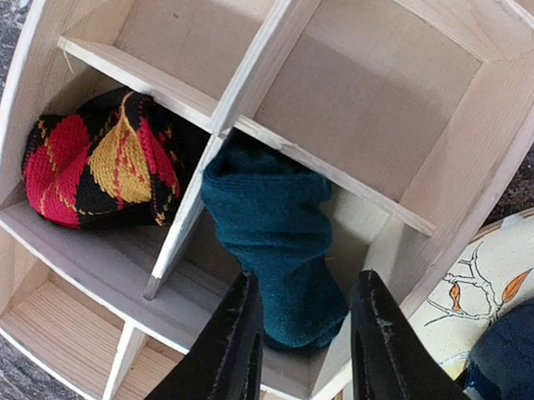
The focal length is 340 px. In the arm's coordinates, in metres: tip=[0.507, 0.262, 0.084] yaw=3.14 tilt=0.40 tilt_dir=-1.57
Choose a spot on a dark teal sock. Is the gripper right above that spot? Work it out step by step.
Dark teal sock: pixel (262, 199)
Where the gripper would land: (309, 249)
Offset right in the image ≈ -0.013 m
Offset up in the image ≈ 0.019 m
Image right, in the arm's axes = (cos(yaw), sin(yaw)) = (cos(3.14), sin(3.14)) = (-1.000, 0.002)
Image up, in the arm's axes = (-sin(yaw), cos(yaw)) = (-0.002, -1.000)
Move = offset right × image right + offset up × image up = -0.013 × (-1.000, 0.002) + 0.019 × (-0.002, -1.000) = (0.013, -0.019) m
Target = tip + move = (0.507, 0.262) + (0.013, -0.019) = (0.520, 0.243) m
Length of the move = √(0.013² + (-0.019)²) = 0.023 m
Lined up (within 0.02 m)? 0.023 ≥ 0.02, so no
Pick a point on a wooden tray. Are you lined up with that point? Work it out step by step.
Wooden tray: pixel (399, 62)
Where the gripper would land: (309, 249)
Offset right in the image ≈ 0.038 m
Offset up in the image ≈ 0.063 m
Image right, in the arm's axes = (cos(yaw), sin(yaw)) = (cos(3.14), sin(3.14)) = (-1.000, 0.002)
Image up, in the arm's axes = (-sin(yaw), cos(yaw)) = (-0.002, -1.000)
Move = offset right × image right + offset up × image up = 0.038 × (-1.000, 0.002) + 0.063 × (-0.002, -1.000) = (-0.038, -0.063) m
Target = tip + move = (0.507, 0.262) + (-0.038, -0.063) = (0.469, 0.199) m
Length of the move = √((-0.038)² + (-0.063)²) = 0.074 m
Lined up (within 0.02 m)? 0.074 ≥ 0.02, so no
